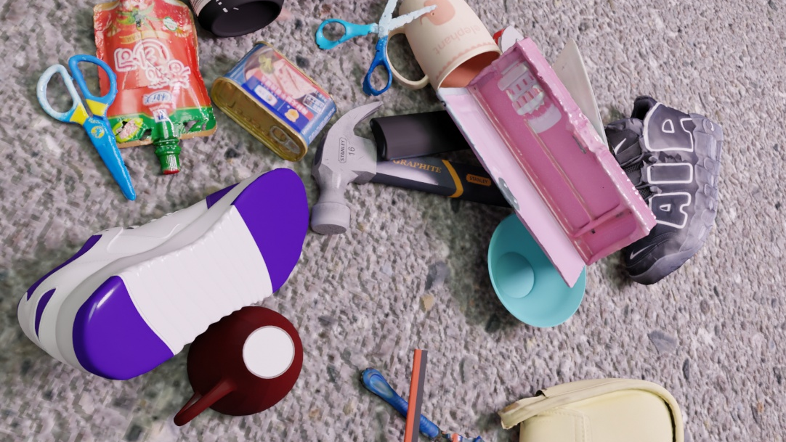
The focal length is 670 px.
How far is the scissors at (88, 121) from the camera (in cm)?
54.1
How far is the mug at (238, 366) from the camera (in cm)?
51.0
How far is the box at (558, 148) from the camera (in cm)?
65.4
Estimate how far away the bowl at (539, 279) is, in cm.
69.6
